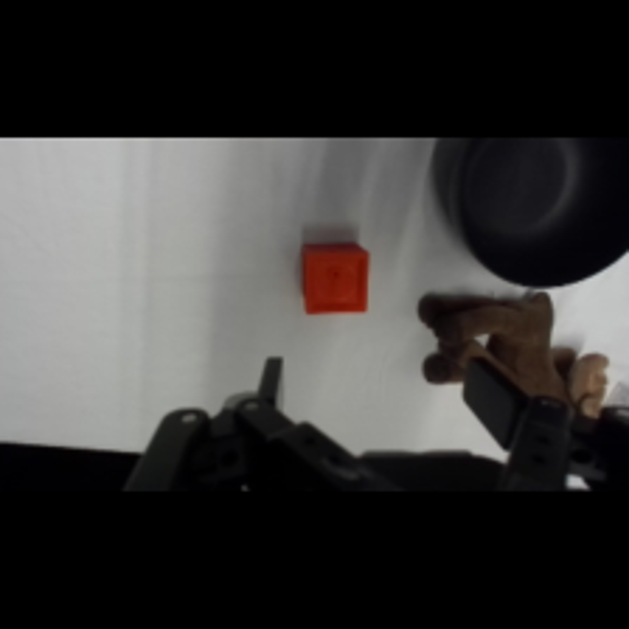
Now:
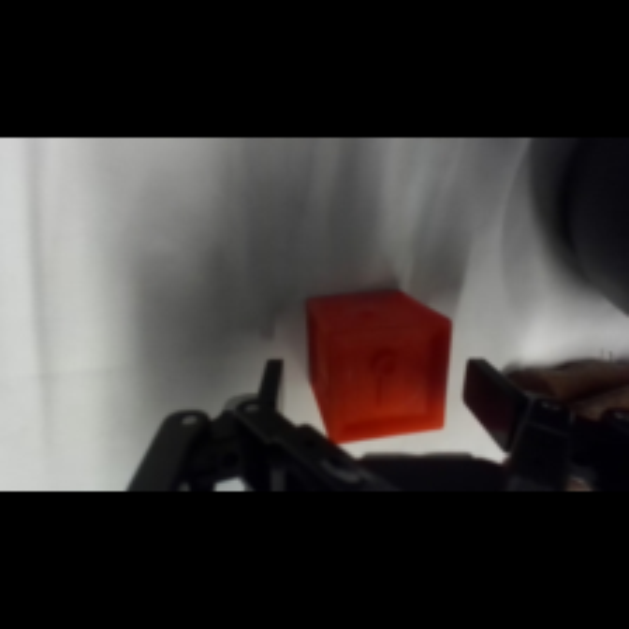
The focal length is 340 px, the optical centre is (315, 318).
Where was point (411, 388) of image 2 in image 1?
[348, 288]
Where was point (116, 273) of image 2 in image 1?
[208, 227]
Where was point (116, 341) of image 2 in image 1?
[205, 263]
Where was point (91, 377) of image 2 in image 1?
[190, 281]
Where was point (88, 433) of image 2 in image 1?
[186, 313]
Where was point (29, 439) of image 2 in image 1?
[157, 313]
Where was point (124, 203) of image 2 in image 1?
[215, 192]
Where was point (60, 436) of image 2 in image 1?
[172, 313]
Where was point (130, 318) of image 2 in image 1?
[213, 251]
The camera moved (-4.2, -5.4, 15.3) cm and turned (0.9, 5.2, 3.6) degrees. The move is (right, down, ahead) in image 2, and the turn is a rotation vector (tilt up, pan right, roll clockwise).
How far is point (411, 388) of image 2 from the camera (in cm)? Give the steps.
Match in image 1: (348, 288)
Lens distortion: small
With the camera's turn undone = (348, 288) rotated by (-0.9, -5.2, -3.6) degrees = (315, 292)
Shift in x = 315 - 411 = -96 px
Pixels from centre = 315 - 315 = 0 px
Depth = (focal length × move right - pixels from centre × move ahead) / shift = (340 × (-4.2) - 0 × 15.3) / (-96) = (-1428 - 0) / (-96) = -1428 / (-96) = 14.9 cm
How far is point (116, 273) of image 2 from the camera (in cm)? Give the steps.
Match in image 1: (208, 227)
Lens distortion: small
With the camera's turn undone = (208, 227) rotated by (-0.9, -5.2, -3.6) degrees = (168, 238)
Shift in x = 168 - 116 = 52 px
Pixels from centre = 168 - 315 = -147 px
Depth = (focal length × move right - pixels from centre × move ahead) / shift = (340 × (-4.2) - (-147) × 15.3) / 52 = (-1428 - (-2249.1)) / 52 = 821.1 / 52 = 15.8 cm
